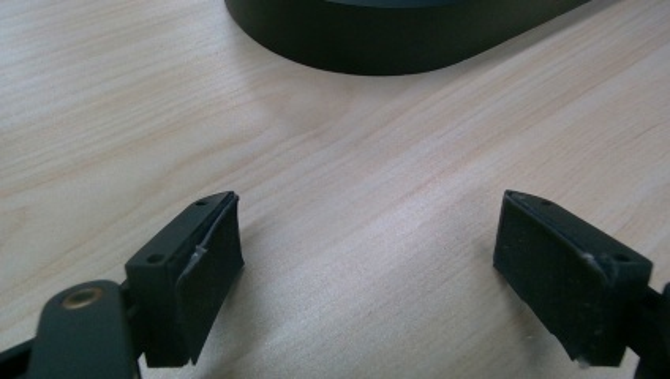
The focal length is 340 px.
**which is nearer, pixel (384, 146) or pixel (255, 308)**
Pixel (255, 308).

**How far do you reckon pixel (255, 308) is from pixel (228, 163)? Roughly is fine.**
About 5 cm.

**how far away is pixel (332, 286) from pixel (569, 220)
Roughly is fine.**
About 6 cm.

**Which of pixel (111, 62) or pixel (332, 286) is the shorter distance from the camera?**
Pixel (332, 286).

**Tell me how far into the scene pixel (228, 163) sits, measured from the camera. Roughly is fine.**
About 12 cm.

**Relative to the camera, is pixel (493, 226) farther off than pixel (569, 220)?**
Yep.

